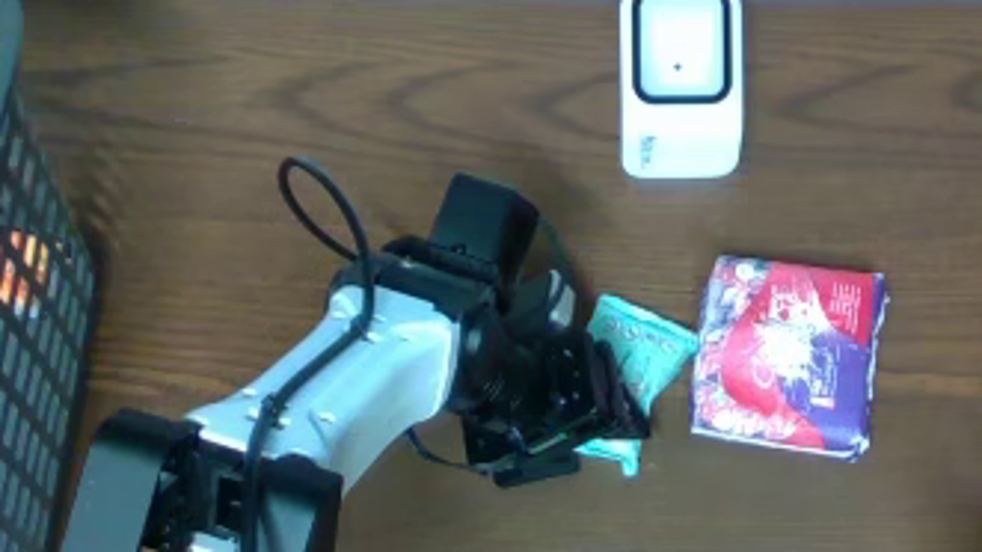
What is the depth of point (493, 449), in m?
0.854
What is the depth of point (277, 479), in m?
0.503
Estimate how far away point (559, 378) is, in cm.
83.6
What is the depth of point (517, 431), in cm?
82.5
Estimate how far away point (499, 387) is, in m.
0.791
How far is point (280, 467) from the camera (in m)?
0.510
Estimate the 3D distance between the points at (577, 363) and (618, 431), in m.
0.049
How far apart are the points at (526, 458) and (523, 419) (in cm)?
3.7
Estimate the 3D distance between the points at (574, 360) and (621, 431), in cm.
5.3
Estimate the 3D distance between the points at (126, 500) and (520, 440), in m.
0.360
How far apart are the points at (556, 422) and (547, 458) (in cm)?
3.0
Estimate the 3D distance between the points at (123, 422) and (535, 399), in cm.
33.5
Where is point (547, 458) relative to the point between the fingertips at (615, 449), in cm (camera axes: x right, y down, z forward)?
-4.4, 0.7, -7.5
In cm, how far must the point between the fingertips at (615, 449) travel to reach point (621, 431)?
9.2
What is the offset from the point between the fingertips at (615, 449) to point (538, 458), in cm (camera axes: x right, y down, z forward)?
-5.0, 0.7, -7.7
